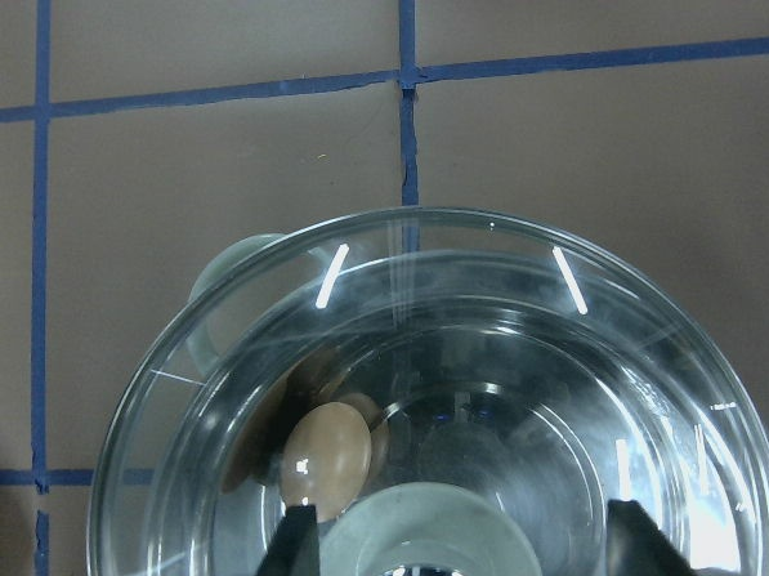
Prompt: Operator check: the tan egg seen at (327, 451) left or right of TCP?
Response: left

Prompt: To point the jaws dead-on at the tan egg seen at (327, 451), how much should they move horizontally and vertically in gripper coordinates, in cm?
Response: left by 5.3 centimetres / down by 2.2 centimetres

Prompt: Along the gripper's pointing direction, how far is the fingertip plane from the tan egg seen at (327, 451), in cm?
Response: approx. 11.8 centimetres

